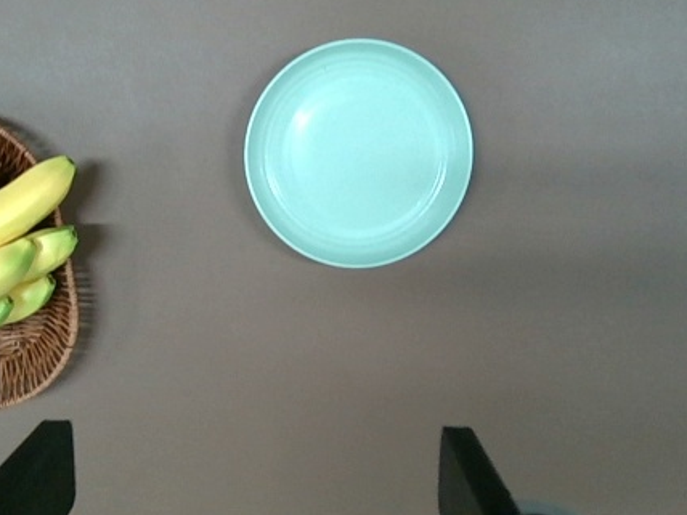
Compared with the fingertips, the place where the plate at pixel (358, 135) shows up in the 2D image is higher.
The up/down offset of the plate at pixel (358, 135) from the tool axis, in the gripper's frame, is 0.109 metres up.
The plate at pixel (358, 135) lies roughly 0.423 metres from the fingertips.
